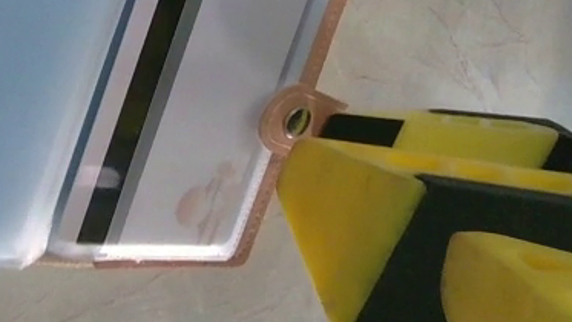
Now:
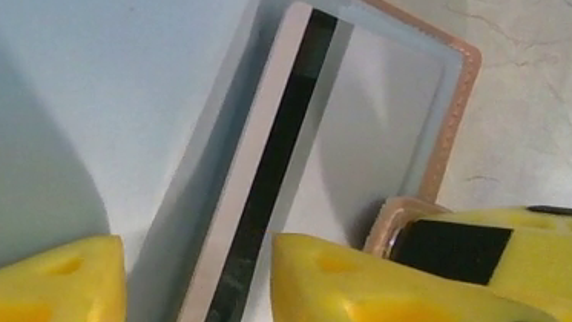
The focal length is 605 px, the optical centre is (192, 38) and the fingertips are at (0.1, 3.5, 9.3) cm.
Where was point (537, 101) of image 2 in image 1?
[420, 21]
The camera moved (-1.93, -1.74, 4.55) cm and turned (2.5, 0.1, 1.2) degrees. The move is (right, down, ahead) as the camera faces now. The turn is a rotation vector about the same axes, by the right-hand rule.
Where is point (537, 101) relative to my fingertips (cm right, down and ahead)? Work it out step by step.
Match in image 1: (420, 21)
Lens distortion: small
Corrected for the turn = (420, 21) rotated by (-2.5, -0.1, -1.2) degrees = (419, 43)
Shift in x = 419 - 537 = -118 px
Pixels from centre = 419 - 192 = 227 px
Depth = (focal length * move right - pixels from centre * move ahead) / shift = (605 * (-1.93) - 227 * 4.55) / (-118) = (-1167.65 - 1032.85) / (-118) = -2200.5 / (-118) = 18.6 cm
Right of the camera = (x - centre x) * depth / focal length = (537 - 192) * 18.6 / 605 = 10.6 cm
Down from the camera = (y - centre y) * depth / focal length = (101 - 38) * 18.6 / 605 = 1.9 cm
Offset = (right, down, depth) - fingertips = (10.6, 1.9, 18.6) - (0.1, 3.5, 9.3) = (10.5, -1.6, 9.3) cm
Would closing now pinch that exact spot? no
